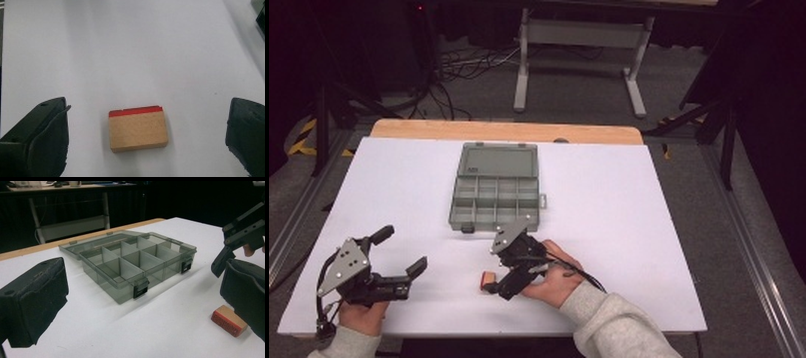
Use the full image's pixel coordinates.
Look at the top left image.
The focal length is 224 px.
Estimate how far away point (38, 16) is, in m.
0.198
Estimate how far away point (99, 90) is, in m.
0.165
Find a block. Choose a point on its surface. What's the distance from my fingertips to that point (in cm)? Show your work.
Where the fingertips would meet: at (146, 108), depth ≈ 11.2 cm
Block: at (138, 129), depth ≈ 13.7 cm
Ahead = object depth - fingertip depth = 13.7 - 11.2 = 2.5 cm
Right of the fingertips ≈ -0.3 cm
Down from the fingertips ≈ 1.4 cm
Distance = √(ahead² + right² + down²) = √(2.5² + (-0.3)² + 1.4²) = 2.9 cm
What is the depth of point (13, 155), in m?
0.062
